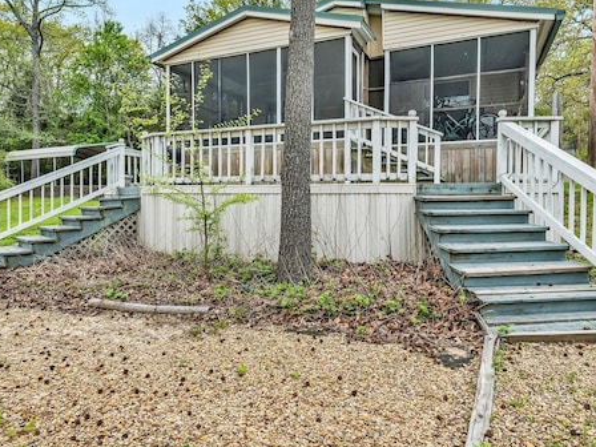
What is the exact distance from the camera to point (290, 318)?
409 centimetres

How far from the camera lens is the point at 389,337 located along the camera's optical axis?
361cm

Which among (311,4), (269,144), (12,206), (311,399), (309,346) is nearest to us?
(311,399)

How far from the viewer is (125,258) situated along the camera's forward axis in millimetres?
6237

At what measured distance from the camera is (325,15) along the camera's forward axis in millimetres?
7910

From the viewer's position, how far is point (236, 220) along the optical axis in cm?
606

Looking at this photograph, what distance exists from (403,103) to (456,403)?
23.9 feet

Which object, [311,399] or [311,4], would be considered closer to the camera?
[311,399]

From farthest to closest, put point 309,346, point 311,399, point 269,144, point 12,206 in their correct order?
point 12,206 > point 269,144 > point 309,346 > point 311,399

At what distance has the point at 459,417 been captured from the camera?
242 cm

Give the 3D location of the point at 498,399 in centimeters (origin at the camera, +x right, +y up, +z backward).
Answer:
(123, -108, -258)

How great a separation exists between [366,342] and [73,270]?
4352 millimetres

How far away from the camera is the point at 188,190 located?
5.81m

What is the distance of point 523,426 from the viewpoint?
2.32 meters

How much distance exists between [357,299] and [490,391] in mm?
1707

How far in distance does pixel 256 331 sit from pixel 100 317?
175 cm

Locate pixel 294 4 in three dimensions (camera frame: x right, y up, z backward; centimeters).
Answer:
(-4, 242, -451)

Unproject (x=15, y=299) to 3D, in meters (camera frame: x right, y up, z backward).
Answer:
(-3.35, -0.90, -4.98)

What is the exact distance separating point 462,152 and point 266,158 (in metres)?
3.59

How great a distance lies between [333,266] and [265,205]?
1379 mm

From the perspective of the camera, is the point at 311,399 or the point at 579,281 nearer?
the point at 311,399

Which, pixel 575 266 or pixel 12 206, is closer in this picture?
pixel 575 266

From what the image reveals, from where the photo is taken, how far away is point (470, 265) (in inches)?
169
